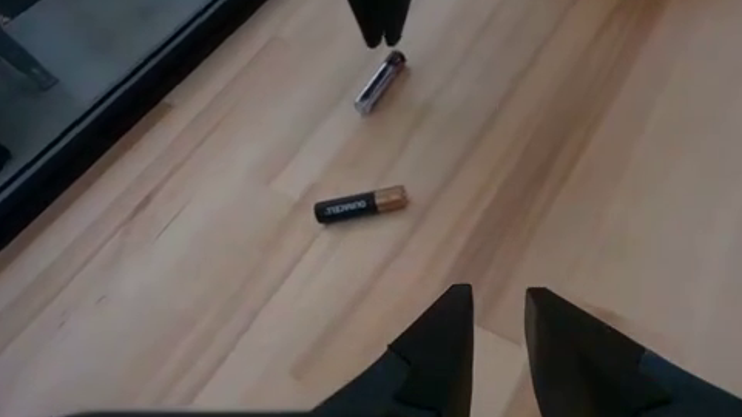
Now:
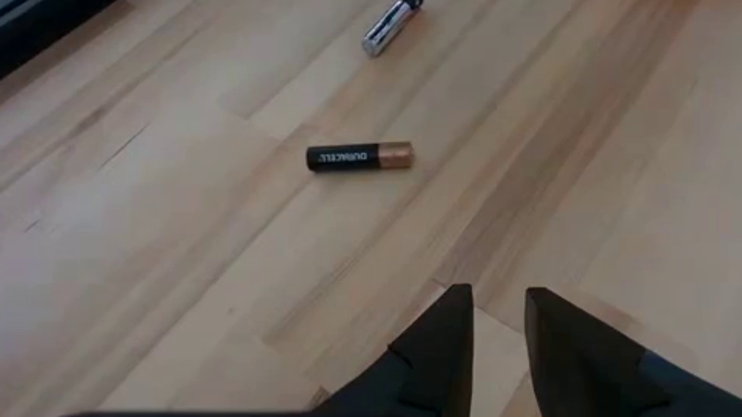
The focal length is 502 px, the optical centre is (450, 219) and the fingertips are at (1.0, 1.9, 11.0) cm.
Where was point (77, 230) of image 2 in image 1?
[137, 297]
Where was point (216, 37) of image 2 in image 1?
[238, 120]
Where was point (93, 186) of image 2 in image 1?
[147, 258]
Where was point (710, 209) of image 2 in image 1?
[685, 206]
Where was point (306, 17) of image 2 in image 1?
[309, 91]
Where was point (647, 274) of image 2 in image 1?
[629, 274]
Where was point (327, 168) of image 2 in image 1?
[333, 219]
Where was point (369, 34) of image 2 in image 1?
[359, 96]
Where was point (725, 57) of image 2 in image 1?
[691, 61]
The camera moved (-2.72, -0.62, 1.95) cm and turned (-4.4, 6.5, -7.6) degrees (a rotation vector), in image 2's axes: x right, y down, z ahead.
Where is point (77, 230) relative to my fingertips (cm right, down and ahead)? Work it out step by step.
Match in image 1: (137, 297)
Lens distortion: small
With the camera's turn undone = (137, 297) rotated by (4.4, -6.5, 7.6) degrees = (48, 214)
Disparity in x = 48 − 77 = -29 px
Pixels from centre = 48 − 450 = -402 px
Depth = (focal length × move right − pixels from centre × move ahead) ÷ disparity = (502 × (-2.72) − (-402) × 1.95) ÷ (-29) = (-1365.44 − (-783.9)) ÷ (-29) = -581.54 ÷ (-29) = 20.1 cm
Right of the camera ≈ -15.1 cm
Down from the camera ≈ 0.5 cm
From the fingertips = (right, down, depth) − fingertips = (-15.1, 0.5, 20.1) − (1.0, 1.9, 11.0) = (-16.1, -1.4, 9.1) cm
Is that point where the fingertips would close? no
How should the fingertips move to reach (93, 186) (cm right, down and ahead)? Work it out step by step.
Match in image 1: (147, 258)
Lens distortion: small
With the camera's turn undone = (147, 258) rotated by (4.4, -6.5, 7.6) degrees = (63, 173)
Disparity in x = 63 − 93 = -30 px
Pixels from centre = 63 − 450 = -387 px
Depth = (focal length × move right − pixels from centre × move ahead) ÷ disparity = (502 × (-2.72) − (-387) × 1.95) ÷ (-30) = (-1365.44 − (-754.65)) ÷ (-30) = -610.79 ÷ (-30) = 20.4 cm
Right of the camera ≈ -14.7 cm
Down from the camera ≈ -1.4 cm
From the fingertips = (right, down, depth) − fingertips = (-14.7, -1.4, 20.4) − (1.0, 1.9, 11.0) = (-15.7, -3.3, 9.4) cm
Is that point where the fingertips would close? no
